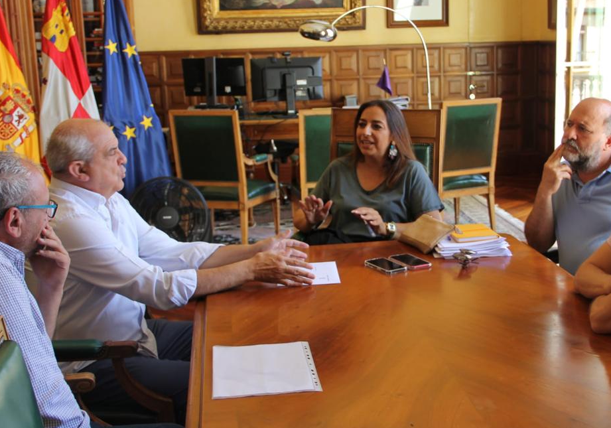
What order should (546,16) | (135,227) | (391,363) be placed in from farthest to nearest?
(546,16) > (135,227) > (391,363)

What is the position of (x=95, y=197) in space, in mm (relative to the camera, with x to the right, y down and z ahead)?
(-622, -49, 2169)

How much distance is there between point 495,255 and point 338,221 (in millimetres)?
847

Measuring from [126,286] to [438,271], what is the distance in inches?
37.1

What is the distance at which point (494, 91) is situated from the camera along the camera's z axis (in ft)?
24.6

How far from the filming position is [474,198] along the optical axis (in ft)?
21.3

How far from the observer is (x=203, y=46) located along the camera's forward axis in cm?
719

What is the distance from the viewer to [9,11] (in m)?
6.31

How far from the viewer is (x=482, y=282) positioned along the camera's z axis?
2115mm

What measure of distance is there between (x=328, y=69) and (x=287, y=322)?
5.73 metres

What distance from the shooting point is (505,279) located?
213cm

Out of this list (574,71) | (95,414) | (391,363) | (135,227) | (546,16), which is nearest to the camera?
(391,363)

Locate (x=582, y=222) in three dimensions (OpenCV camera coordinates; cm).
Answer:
(100, 3, 258)

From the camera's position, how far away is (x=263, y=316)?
192 centimetres

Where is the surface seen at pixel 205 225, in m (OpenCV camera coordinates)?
(-0.61, 0.07, 4.44)

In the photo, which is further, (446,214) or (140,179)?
(446,214)

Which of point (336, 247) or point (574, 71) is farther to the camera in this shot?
point (574, 71)

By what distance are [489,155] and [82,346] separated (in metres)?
3.73

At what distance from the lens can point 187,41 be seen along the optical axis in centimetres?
718

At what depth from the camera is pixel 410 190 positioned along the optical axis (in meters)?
3.02

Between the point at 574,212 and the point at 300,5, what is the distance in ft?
16.7

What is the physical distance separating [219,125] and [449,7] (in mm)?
3670

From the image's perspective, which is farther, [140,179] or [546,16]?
[546,16]
